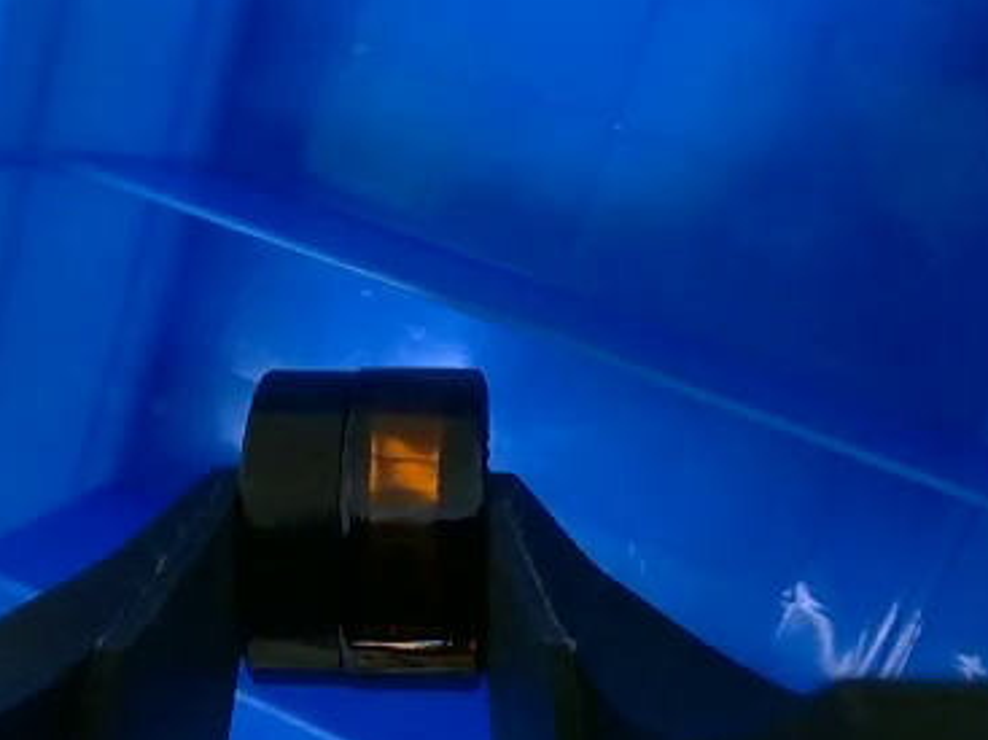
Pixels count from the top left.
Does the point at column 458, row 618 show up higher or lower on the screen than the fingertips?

In the picture, the point at column 458, row 618 appears lower than the fingertips.

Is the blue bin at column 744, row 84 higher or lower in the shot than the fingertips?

The blue bin at column 744, row 84 is higher in the shot.

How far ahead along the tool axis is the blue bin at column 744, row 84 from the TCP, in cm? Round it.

10 centimetres or so.

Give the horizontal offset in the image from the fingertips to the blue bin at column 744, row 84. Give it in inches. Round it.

Roughly 3 inches right.

